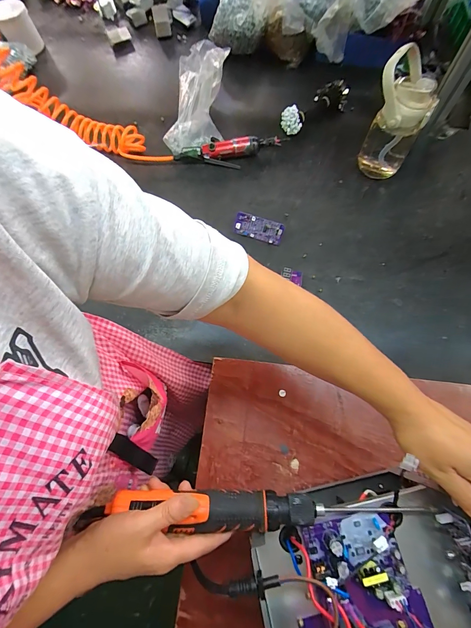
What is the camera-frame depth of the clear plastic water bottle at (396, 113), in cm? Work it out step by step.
Edge pixels: (415, 42), (374, 179)
True span across the view ≈ 30.8 cm
Apparent span = √((415 - 374)² + (179 - 42)²) = 143 px
Focal length ≈ 300 px
Distance from the camera = focal length · true span / apparent span = 300 · 30.8 / 143 = 64.6 cm
